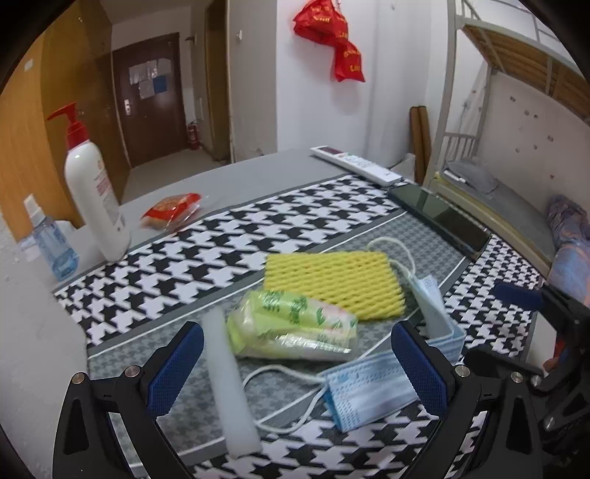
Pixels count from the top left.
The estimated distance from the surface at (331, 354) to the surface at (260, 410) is 6.0 centimeters.
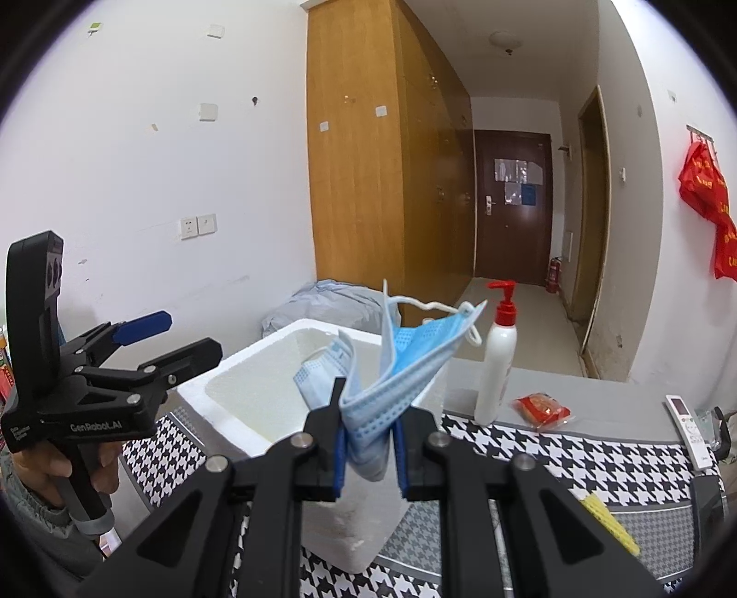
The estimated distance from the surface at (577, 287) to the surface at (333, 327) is 269.7 centimeters.
